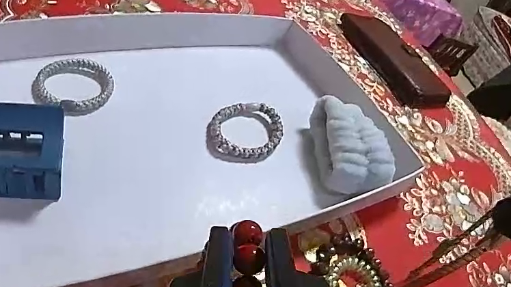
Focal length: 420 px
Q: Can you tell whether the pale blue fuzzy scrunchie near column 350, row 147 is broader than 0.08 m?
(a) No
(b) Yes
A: (a)
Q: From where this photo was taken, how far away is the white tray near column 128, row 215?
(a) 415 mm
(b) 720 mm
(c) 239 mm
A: (c)
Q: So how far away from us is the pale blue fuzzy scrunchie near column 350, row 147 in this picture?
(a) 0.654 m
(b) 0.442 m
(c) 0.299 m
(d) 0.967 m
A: (c)
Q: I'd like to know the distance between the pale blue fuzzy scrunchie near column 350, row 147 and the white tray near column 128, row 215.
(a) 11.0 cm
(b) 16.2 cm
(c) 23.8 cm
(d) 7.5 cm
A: (b)
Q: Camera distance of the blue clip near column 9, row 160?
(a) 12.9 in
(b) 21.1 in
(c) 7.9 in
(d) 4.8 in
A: (c)
